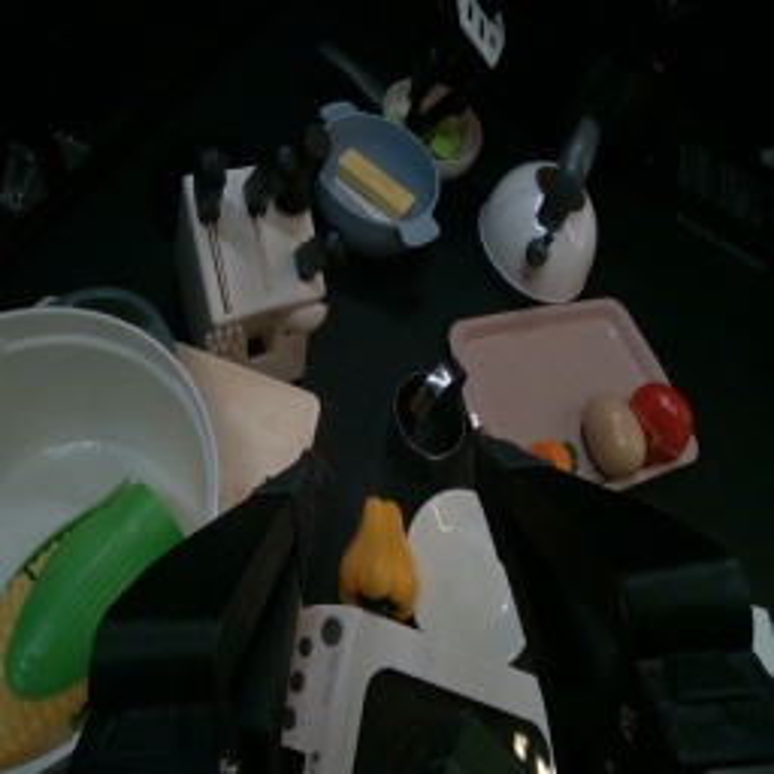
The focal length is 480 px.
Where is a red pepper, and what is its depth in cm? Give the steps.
Pixel: (660, 418)
Endpoints: (646, 425), (689, 412)
Apparent size = √((689 − 646)² + (425 − 412)²) = 45 px
True size ≈ 3.5 cm
Distance = focal length × true size / apparent size = 480 × 3.5 / 45 = 37.3 cm
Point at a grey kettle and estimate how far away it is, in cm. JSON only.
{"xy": [545, 219], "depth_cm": 43.9}
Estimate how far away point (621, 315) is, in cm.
47.9
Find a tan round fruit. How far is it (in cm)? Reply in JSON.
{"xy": [615, 436], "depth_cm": 37.4}
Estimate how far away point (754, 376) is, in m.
0.503
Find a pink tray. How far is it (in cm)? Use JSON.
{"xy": [530, 349], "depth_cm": 44.3}
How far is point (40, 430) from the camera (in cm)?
19.7
